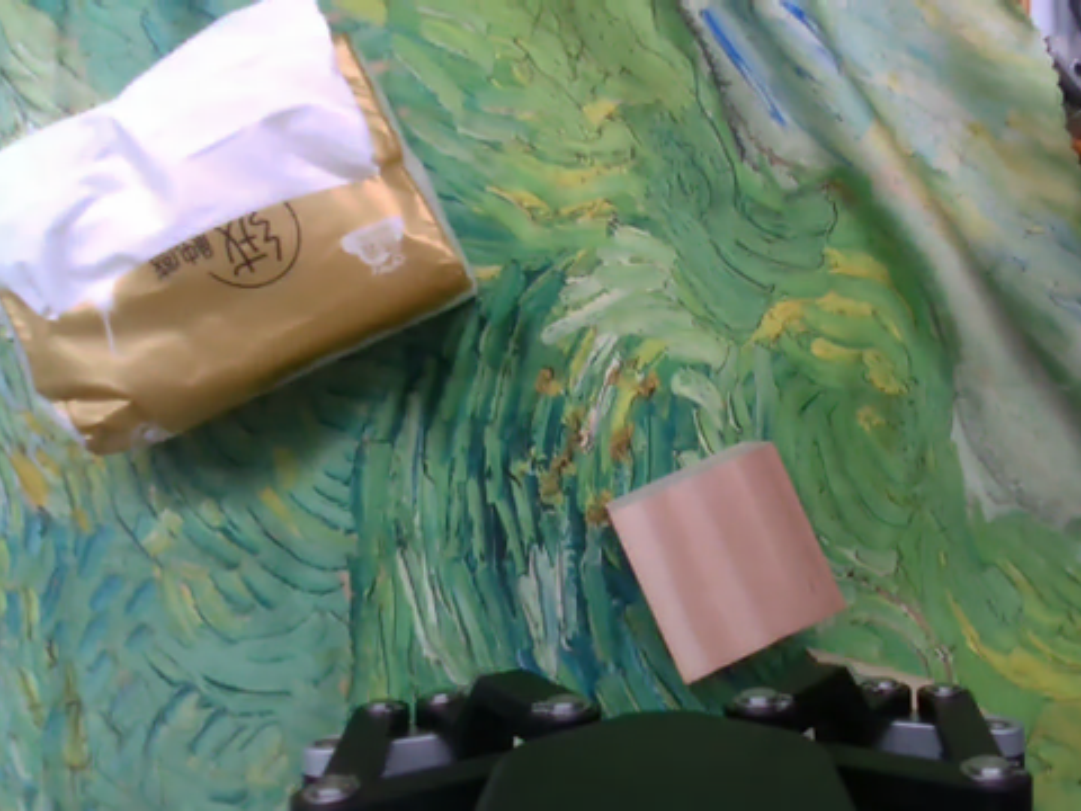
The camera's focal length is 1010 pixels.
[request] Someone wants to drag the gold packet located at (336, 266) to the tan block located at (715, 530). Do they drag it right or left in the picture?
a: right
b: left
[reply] a
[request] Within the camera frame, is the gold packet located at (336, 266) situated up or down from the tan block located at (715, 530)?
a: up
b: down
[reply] a
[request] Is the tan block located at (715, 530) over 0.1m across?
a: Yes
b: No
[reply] b
